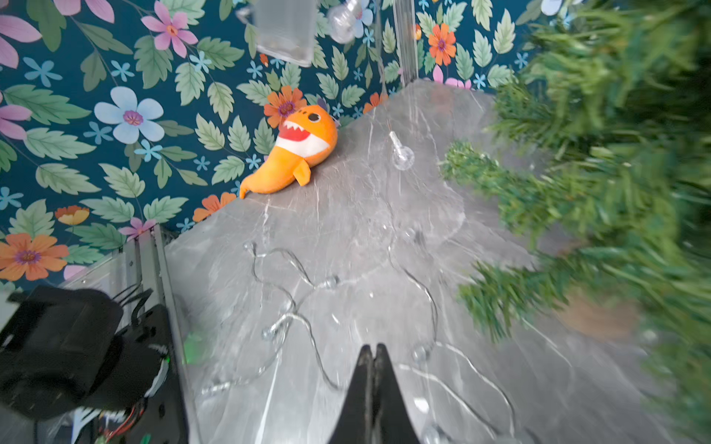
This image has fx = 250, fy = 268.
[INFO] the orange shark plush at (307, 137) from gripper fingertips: 43cm.
